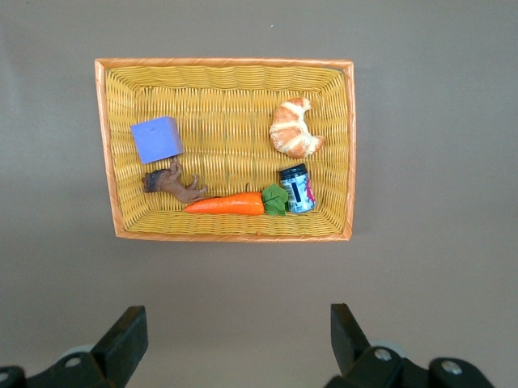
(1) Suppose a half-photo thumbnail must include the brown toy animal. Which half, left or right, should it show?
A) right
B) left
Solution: B)
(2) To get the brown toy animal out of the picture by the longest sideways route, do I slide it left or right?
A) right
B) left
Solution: A)
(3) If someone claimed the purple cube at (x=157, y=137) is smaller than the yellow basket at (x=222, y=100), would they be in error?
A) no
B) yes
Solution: A)
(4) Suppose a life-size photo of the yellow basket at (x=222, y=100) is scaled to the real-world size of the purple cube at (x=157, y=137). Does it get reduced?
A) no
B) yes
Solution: B)
